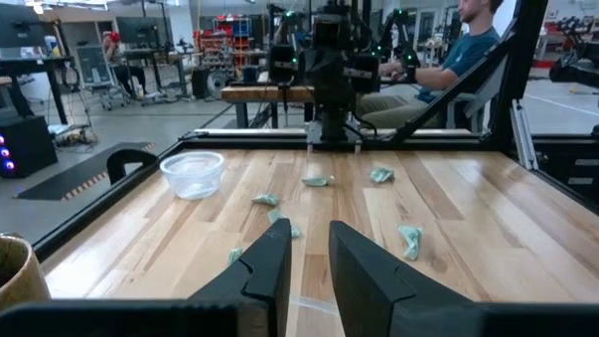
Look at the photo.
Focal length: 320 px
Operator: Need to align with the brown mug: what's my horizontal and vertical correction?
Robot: 6.8 inches left and 2.6 inches down, roughly.
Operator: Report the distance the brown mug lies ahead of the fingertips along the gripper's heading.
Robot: Estimated 2.3 inches.
